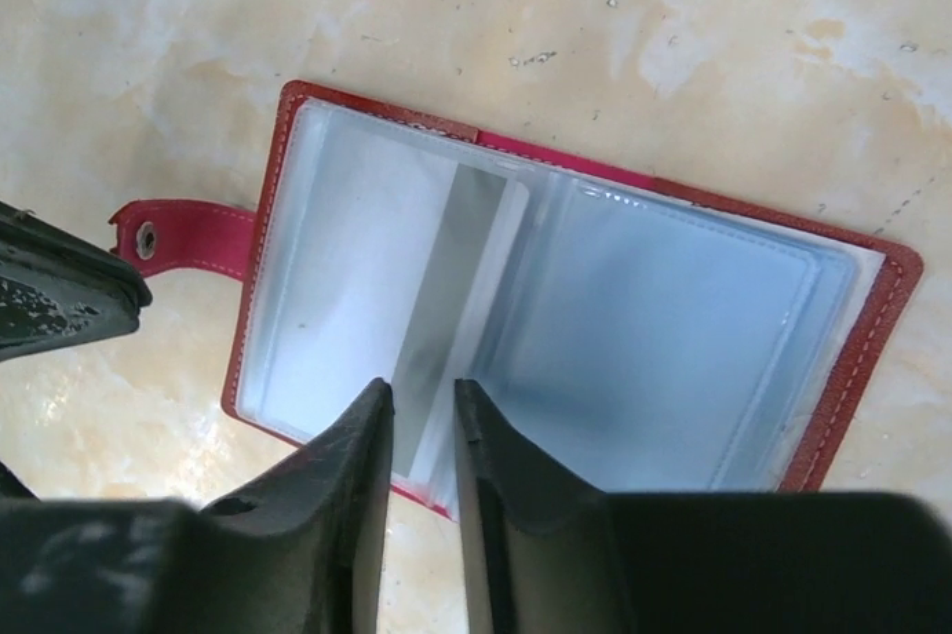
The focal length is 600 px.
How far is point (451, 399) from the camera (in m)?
0.159
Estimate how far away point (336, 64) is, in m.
0.166
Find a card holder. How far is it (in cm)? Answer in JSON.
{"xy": [661, 316], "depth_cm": 14.0}
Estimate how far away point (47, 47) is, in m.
0.200
